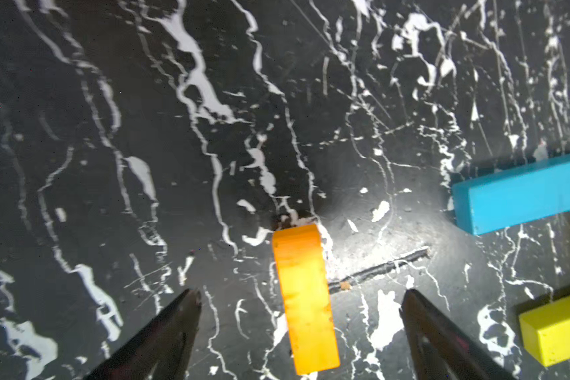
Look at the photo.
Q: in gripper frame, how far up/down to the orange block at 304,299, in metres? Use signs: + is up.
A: -0.032
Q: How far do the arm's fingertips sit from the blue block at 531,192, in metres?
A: 0.146
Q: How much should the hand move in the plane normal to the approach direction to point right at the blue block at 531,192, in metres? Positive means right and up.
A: [0.136, 0.020]
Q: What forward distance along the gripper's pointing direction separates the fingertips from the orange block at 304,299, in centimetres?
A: 2.5
